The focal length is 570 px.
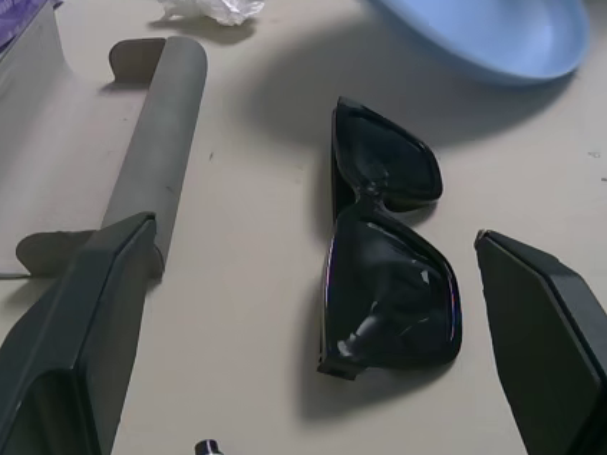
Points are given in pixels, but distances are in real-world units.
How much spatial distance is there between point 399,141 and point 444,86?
3.23 inches

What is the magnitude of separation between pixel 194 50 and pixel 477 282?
0.656 feet

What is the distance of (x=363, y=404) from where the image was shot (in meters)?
0.193

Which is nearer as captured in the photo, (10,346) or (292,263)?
(10,346)

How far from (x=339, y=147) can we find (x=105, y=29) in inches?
9.21

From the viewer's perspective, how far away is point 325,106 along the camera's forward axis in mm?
317

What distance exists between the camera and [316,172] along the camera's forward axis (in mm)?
277

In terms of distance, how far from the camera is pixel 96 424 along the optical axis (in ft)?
0.272

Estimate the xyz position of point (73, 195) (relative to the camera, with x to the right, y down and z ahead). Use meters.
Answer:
(-0.111, -0.015, 0.267)

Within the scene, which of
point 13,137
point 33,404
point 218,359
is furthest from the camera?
point 13,137

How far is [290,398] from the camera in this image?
0.194 metres

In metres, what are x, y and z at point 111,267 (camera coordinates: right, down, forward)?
(-0.033, 0.007, 0.096)

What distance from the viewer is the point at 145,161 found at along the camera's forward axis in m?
0.244

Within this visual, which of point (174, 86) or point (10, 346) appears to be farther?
point (174, 86)

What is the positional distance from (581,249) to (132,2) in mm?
355

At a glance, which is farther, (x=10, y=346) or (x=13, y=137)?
(x=13, y=137)

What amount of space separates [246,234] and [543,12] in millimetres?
253

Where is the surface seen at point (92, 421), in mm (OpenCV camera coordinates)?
(-31, 29, 82)

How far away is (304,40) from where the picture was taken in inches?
14.67

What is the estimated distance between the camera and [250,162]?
283 millimetres

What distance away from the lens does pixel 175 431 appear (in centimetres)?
18.6

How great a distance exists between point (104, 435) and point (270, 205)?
0.179 metres

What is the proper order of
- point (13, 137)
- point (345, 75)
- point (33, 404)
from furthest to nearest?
point (345, 75), point (13, 137), point (33, 404)
